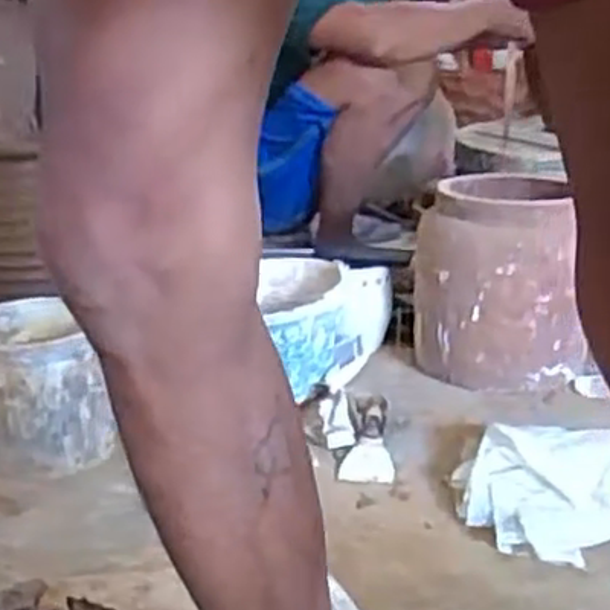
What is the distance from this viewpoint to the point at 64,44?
0.45m

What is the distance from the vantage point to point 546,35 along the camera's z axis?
1.592ft

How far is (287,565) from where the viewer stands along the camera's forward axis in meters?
0.54

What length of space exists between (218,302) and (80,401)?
73.2cm

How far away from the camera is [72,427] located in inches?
45.33

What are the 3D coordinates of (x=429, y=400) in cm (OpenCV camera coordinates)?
(18.6, 14.7, 144.4)

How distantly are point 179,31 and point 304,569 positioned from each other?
30.2cm

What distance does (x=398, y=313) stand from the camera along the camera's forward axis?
1.61 m

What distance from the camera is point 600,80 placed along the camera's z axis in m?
0.46

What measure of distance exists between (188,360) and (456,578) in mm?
593

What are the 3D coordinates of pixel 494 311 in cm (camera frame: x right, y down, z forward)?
(27.0, 1.5, 139.5)

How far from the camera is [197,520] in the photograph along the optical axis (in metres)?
0.52

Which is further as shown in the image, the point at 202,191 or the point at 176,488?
the point at 176,488

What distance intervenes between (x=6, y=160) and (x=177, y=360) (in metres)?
1.16

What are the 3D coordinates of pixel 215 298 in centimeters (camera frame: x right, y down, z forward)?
(-4.5, -0.2, 47.9)

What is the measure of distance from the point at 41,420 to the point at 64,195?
742 millimetres

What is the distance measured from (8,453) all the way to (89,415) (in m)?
0.11

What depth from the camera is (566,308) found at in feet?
4.59

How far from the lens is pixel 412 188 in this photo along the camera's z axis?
2.30 meters
